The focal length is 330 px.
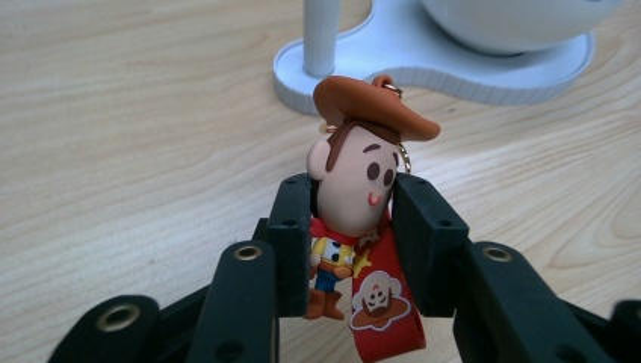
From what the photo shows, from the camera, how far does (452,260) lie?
0.079m

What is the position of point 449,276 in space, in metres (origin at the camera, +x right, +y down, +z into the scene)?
(0.032, 0.023, 0.080)

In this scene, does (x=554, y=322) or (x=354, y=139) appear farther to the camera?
(x=354, y=139)

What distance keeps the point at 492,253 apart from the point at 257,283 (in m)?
0.053

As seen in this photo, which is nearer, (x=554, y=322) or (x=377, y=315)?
(x=554, y=322)

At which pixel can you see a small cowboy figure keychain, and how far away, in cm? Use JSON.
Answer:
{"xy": [353, 179], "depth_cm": 11.1}

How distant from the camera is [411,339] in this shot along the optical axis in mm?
93

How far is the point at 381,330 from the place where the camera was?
9.8 cm

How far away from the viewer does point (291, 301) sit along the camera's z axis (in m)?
0.082

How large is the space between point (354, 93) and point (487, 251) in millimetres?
65

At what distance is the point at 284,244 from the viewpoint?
0.256 ft

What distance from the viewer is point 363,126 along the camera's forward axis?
4.79 inches

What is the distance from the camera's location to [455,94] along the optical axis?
30.9 cm

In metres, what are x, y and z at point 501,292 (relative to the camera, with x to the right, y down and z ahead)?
(0.033, 0.021, 0.060)

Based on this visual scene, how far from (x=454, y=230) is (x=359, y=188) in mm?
39

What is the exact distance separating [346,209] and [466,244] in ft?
0.140

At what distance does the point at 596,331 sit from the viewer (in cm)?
6.4

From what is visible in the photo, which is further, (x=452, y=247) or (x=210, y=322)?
(x=452, y=247)
